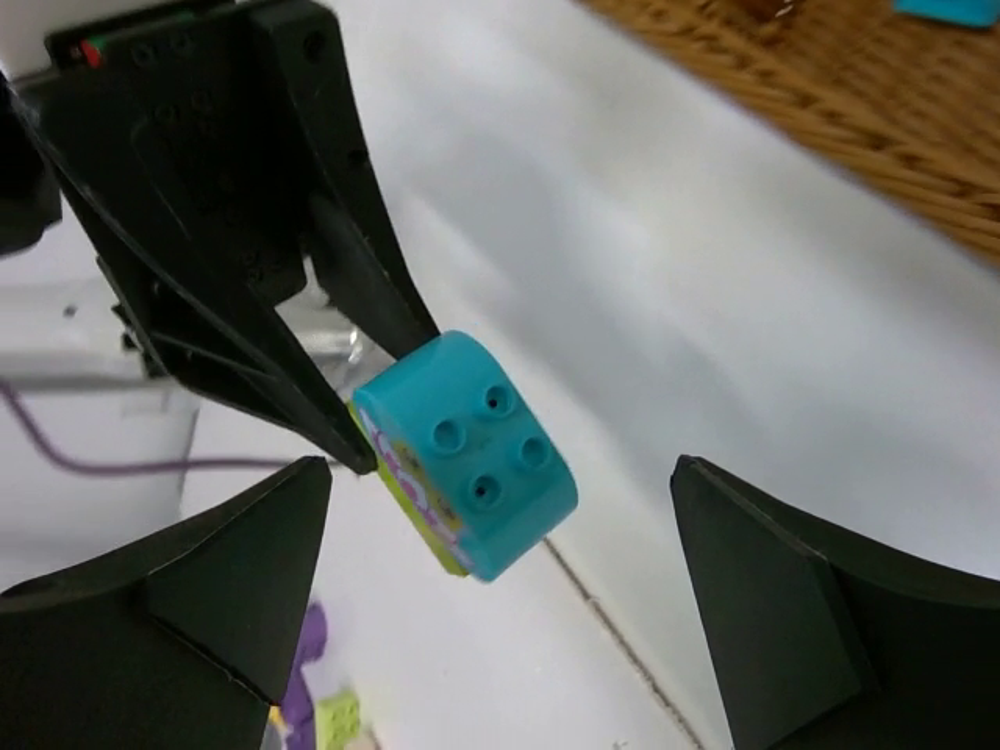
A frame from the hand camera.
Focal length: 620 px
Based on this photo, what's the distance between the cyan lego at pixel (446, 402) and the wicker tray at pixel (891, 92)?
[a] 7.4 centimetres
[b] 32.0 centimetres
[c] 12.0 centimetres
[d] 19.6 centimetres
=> d
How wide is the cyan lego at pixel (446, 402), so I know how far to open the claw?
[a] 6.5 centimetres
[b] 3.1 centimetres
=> b
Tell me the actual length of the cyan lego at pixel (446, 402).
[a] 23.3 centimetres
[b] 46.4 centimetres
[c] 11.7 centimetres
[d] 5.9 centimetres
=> d
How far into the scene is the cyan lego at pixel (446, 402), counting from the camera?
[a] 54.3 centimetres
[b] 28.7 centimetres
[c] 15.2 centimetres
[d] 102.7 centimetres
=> c
